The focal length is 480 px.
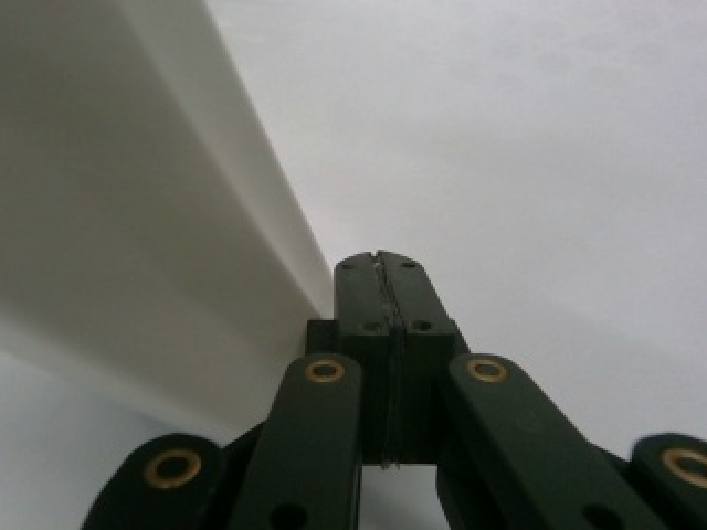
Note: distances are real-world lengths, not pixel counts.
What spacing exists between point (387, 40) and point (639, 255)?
12.5cm

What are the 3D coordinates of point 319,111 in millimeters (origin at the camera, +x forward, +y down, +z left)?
(183, -59, 13)

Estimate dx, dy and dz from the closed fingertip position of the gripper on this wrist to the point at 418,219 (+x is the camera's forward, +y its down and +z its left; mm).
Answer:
(42, -23, -17)

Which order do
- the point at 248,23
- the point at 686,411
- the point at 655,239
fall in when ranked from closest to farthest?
the point at 686,411, the point at 655,239, the point at 248,23

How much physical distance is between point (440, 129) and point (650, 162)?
0.216 ft

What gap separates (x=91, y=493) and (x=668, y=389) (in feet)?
0.505

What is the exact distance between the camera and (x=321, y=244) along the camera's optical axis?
155 millimetres

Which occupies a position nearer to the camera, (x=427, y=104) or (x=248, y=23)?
(x=427, y=104)

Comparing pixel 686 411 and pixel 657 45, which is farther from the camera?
pixel 657 45

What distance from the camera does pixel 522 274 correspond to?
0.141m

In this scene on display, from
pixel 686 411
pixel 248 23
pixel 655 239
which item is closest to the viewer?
pixel 686 411

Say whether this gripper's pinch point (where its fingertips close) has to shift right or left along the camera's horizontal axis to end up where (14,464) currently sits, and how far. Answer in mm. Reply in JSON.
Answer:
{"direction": "left", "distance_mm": 103}

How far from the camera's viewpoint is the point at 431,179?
0.527ft

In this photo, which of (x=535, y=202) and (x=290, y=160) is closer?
(x=535, y=202)

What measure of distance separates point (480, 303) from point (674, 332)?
0.161 ft

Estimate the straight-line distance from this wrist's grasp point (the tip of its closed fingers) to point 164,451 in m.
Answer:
0.063

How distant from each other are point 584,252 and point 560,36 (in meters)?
0.092

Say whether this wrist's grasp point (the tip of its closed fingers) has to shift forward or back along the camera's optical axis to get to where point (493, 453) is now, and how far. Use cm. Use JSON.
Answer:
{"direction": "back", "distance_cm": 5.4}

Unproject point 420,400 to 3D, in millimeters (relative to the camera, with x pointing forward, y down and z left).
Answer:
(80, 23, -11)

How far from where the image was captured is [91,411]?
0.138 meters

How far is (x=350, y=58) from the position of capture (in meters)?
0.194

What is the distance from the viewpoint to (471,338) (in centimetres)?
13.4

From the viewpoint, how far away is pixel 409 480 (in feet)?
0.341

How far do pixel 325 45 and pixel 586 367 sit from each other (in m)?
0.157

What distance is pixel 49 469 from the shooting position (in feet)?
0.436

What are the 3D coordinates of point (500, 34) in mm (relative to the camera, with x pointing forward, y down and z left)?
(187, -89, -57)

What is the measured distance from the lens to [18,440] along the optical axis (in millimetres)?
138
